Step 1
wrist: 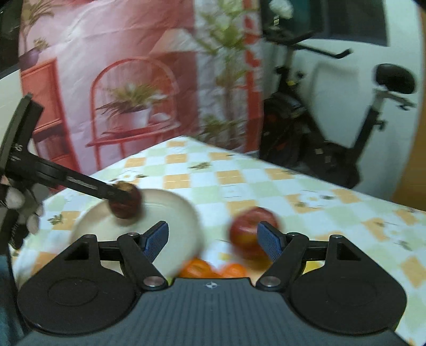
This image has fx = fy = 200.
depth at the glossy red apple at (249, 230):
8 in
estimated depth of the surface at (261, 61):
39 in
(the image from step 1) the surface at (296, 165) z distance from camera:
46 in
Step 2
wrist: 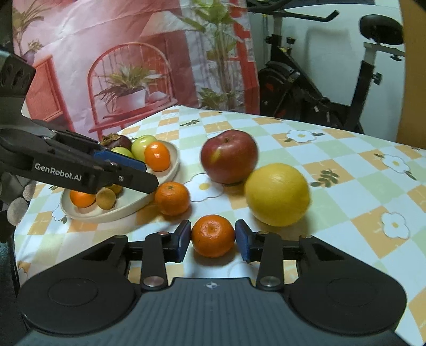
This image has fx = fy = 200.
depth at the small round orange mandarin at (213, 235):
5 in
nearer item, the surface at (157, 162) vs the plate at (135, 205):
the plate at (135, 205)
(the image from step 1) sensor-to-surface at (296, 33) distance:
47 in
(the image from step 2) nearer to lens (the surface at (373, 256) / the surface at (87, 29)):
the surface at (373, 256)
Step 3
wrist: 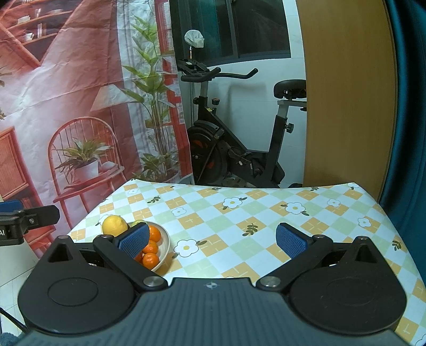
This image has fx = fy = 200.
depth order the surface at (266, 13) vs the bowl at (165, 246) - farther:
the surface at (266, 13)
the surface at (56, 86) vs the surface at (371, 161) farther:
the surface at (56, 86)
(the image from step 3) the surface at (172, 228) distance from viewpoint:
20 in
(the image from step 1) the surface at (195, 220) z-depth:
11 in
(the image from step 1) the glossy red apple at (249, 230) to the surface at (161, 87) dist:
32 in
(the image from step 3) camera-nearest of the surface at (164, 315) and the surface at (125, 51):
the surface at (164, 315)
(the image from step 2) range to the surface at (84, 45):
24 in
